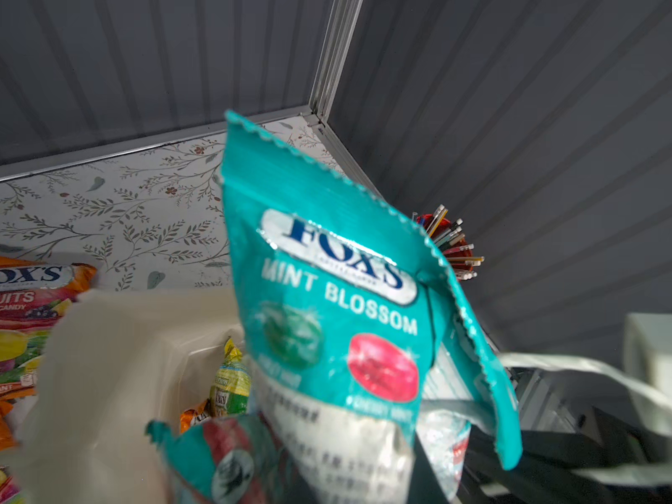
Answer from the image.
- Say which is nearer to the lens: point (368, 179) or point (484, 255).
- That's point (484, 255).
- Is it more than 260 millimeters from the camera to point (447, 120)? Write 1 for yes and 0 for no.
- 1
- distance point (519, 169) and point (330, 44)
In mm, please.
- 439 millimeters
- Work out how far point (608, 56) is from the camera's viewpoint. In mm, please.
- 289 millimeters.
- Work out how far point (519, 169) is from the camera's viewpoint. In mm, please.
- I'd say 407 millimeters.
